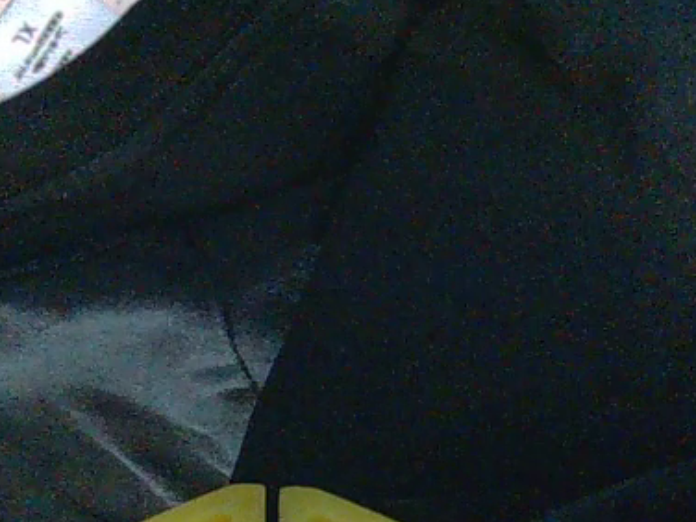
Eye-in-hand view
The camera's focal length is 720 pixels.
Does the spot at pixel [224, 430] lie farther from the camera than the spot at pixel [100, 311]?
Answer:
Yes
What distance is there between the spot at pixel [419, 111] and the white size label at [41, 23]? Report lengths in metres.
Answer:
About 0.085 meters
Work out how far the white size label at [41, 23] is from the camera's viewpoint. Report lengths in metres.
Answer:
About 0.150 meters
